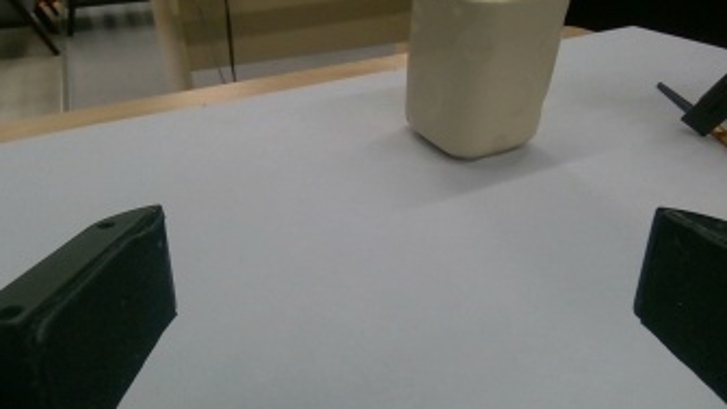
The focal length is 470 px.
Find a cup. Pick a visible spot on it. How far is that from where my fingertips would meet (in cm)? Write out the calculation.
Where the fingertips would meet: at (397, 243), depth ≈ 11.2 cm
Cup: at (487, 16), depth ≈ 27.2 cm
Forward = object depth - fingertip depth = 27.2 - 11.2 = 16.0 cm
Right of the fingertips ≈ 6.8 cm
Down from the fingertips ≈ -12.2 cm
Straight-line distance = sqrt(forward^2 + right^2 + down^2) = sqrt(16.0^2 + 6.8^2 + (-12.2)^2) = 21.2 cm
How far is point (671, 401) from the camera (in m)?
0.18
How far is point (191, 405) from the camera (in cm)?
18.1
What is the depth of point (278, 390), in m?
0.19
